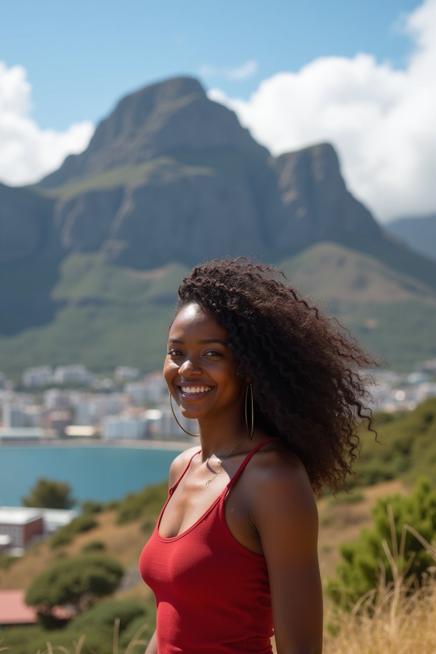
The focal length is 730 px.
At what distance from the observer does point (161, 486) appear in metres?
22.5

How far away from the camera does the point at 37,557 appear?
20.2 meters

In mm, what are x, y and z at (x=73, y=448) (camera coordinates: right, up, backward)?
(-13319, -11207, -67250)

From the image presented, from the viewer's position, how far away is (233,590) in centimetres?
126

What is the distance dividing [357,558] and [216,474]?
2334 mm

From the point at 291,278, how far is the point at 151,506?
19.0m

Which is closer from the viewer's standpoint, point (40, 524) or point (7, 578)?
point (7, 578)

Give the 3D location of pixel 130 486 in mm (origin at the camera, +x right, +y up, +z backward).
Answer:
(-5706, -10477, -47969)

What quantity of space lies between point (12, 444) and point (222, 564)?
230 feet

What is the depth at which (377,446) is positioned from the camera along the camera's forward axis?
1708cm

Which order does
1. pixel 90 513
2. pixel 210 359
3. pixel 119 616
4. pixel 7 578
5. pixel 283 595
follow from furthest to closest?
pixel 90 513 > pixel 7 578 > pixel 119 616 > pixel 210 359 > pixel 283 595

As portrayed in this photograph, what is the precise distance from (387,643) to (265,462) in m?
1.09

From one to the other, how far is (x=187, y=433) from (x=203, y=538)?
644 millimetres

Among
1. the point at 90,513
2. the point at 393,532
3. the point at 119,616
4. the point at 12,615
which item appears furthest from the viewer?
the point at 90,513

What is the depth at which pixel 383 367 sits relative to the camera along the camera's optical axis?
5.80 feet

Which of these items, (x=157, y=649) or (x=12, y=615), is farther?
(x=12, y=615)

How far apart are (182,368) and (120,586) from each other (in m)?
14.3

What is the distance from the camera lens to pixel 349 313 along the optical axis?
74.7 metres

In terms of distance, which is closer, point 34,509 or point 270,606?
point 270,606

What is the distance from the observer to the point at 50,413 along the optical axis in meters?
74.0

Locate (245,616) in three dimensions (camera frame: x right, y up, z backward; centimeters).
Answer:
(5, -51, -128)

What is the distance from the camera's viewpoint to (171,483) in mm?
1634

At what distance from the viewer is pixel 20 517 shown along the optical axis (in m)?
28.0
